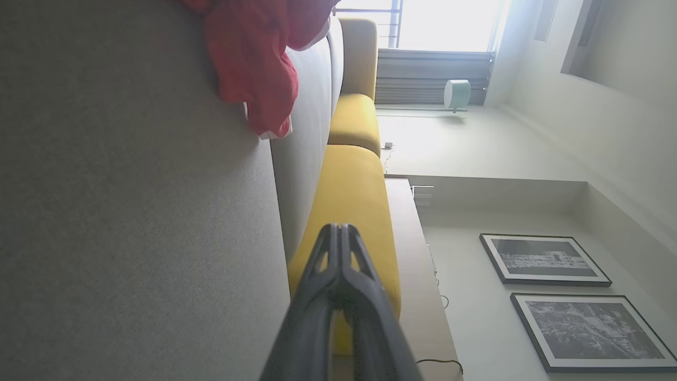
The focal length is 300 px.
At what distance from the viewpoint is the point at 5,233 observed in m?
0.11

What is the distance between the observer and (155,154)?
0.19m

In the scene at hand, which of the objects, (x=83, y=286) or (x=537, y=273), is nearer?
(x=83, y=286)

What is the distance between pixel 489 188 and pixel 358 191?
1.22 meters

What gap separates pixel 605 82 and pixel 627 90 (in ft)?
0.61

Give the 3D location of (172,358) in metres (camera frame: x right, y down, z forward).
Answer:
(-0.123, 0.125, 0.217)

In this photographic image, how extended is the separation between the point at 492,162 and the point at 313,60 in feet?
5.61

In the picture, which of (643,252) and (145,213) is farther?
(643,252)

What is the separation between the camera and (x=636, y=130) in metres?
1.62

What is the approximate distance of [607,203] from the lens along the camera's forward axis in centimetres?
175.1

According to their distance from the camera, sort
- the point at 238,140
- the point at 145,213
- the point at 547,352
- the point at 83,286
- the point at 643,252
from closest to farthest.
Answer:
the point at 83,286 < the point at 145,213 < the point at 238,140 < the point at 547,352 < the point at 643,252

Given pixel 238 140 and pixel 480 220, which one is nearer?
pixel 238 140

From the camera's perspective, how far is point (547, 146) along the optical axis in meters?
2.37

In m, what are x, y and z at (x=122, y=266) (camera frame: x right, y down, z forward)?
(-0.126, 0.044, 0.170)

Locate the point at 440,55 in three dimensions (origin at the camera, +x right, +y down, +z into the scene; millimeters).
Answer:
(1076, -1433, 3124)

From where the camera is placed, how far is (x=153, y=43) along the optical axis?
0.18 m

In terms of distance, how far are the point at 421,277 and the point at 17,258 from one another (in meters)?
1.31

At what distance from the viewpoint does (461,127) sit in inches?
106.31

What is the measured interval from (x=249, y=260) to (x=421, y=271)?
1.09 m

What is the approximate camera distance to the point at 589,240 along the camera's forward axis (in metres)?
1.86

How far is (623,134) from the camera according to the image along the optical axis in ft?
5.61

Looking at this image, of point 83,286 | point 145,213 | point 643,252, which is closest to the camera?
point 83,286

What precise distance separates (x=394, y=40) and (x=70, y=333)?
11.860ft
